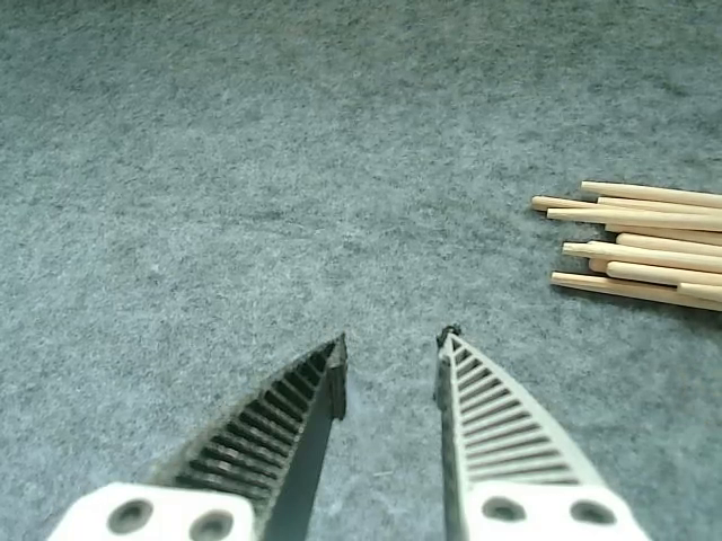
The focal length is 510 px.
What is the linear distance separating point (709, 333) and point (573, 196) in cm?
6.8

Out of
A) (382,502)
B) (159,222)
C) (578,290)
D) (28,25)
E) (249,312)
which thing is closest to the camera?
(382,502)

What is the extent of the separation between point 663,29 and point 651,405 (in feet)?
0.583

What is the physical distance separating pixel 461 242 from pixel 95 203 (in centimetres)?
18.0

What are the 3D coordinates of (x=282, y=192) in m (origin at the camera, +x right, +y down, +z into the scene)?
(-0.036, -0.035, 0.232)

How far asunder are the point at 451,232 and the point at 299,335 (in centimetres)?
7.3

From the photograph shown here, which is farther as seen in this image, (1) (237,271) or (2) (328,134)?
(2) (328,134)

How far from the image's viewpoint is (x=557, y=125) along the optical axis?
22.0 cm

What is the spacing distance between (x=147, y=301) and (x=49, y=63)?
0.210m

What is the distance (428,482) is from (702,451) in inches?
3.23

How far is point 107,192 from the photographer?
0.837ft

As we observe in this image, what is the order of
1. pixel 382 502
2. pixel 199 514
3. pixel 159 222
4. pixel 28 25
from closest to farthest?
pixel 199 514, pixel 382 502, pixel 159 222, pixel 28 25

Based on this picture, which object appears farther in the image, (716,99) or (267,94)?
(267,94)

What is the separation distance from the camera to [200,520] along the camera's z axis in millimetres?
71

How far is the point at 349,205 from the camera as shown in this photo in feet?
0.726

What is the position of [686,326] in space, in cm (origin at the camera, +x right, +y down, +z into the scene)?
(10.8, 1.9, 16.9)

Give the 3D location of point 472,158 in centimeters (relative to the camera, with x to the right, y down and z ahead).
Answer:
(4.8, -4.8, 22.1)

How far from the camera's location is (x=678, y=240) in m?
0.179

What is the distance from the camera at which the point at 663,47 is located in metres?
0.230

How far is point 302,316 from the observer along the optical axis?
0.199 metres

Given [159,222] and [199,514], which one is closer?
[199,514]

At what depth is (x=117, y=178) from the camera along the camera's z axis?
25.9 centimetres

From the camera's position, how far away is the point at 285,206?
0.228 meters
